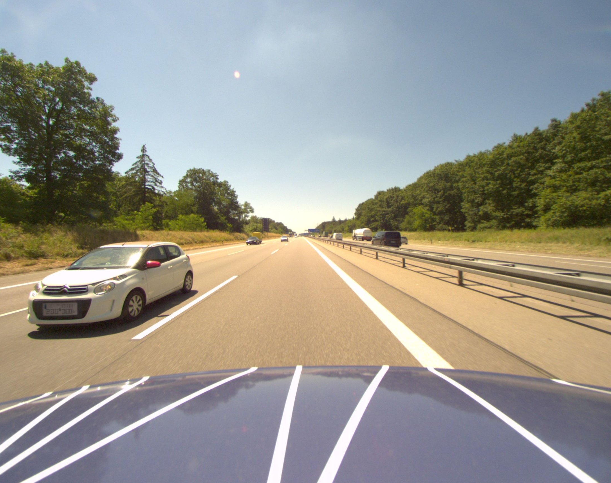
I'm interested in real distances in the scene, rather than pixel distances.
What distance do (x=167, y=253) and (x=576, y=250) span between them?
1269 inches

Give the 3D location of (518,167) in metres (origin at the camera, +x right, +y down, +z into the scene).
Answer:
(36.03, -12.52, 44.07)

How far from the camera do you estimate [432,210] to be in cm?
7112

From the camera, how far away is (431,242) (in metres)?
46.2

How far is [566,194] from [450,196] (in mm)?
33081

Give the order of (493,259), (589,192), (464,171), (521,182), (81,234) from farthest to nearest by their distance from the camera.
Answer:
(464,171) > (521,182) > (589,192) > (81,234) > (493,259)

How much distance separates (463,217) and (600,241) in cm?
4316

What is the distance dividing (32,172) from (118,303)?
2963 centimetres

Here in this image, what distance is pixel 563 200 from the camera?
33194 mm

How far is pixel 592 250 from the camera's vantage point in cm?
2207

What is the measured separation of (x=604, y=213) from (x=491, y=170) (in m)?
19.2

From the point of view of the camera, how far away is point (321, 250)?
25019 mm

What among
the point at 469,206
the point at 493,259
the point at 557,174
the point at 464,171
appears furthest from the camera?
the point at 464,171

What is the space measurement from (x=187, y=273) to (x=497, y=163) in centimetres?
5777

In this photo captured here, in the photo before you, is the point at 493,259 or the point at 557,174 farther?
the point at 557,174

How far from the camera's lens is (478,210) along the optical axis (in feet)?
181

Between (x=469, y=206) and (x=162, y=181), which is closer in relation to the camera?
(x=162, y=181)

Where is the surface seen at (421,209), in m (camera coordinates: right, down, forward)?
(32.79, -8.99, 73.51)

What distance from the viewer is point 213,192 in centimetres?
6786

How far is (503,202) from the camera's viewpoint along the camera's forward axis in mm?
47288

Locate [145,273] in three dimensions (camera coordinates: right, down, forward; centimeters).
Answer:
(-333, 66, 522)

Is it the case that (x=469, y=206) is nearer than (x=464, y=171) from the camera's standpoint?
Yes

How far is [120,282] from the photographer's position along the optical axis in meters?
4.59
